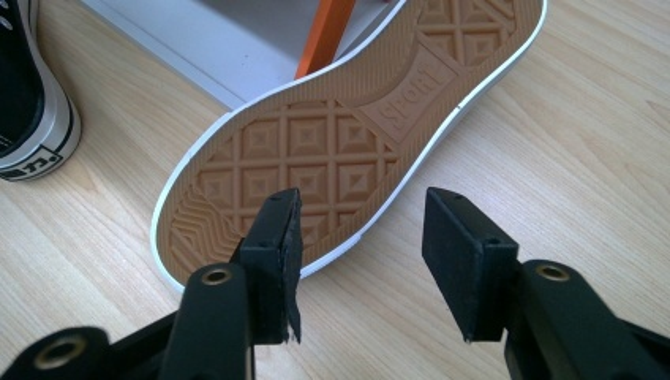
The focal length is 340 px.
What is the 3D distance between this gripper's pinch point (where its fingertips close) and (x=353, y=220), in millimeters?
55

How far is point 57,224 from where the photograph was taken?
0.216m

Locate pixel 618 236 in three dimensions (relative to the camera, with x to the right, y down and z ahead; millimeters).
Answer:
(177, 29, 212)

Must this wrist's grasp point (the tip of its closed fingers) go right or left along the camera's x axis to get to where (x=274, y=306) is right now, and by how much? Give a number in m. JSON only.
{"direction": "left", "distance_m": 0.022}

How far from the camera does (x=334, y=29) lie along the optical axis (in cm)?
20.8

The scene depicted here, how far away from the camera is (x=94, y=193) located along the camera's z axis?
0.222m

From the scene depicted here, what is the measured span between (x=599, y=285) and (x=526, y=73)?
15.0 centimetres

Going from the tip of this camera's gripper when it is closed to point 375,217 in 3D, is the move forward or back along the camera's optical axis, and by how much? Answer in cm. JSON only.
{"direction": "forward", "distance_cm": 5.4}

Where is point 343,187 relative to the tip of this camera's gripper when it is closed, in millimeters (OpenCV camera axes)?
(-4, -8, 56)

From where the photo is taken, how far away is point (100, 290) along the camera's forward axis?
0.666 feet

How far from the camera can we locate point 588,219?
215 millimetres

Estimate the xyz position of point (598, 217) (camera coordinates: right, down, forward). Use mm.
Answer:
(167, 18, 216)

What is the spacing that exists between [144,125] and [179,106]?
0.027 meters

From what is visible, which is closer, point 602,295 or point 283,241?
point 283,241

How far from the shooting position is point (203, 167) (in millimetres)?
175

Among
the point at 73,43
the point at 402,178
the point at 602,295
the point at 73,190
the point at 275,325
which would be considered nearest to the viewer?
the point at 275,325

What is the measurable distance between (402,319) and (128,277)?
0.164 metres

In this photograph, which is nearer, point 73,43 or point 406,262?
point 406,262

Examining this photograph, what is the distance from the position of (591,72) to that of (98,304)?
0.365 m

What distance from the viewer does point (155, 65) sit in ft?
0.834

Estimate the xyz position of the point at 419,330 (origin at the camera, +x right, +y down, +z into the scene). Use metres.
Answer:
(0.049, 0.080, 0.195)

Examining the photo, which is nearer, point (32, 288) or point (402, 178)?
point (402, 178)

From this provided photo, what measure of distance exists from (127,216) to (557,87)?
0.307 m

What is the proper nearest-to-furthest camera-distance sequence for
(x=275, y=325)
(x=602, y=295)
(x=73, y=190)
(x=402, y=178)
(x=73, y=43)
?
(x=275, y=325)
(x=402, y=178)
(x=602, y=295)
(x=73, y=190)
(x=73, y=43)

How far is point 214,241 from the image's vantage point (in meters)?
0.174

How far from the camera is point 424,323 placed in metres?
0.197

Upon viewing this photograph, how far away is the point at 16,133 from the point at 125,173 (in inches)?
2.28
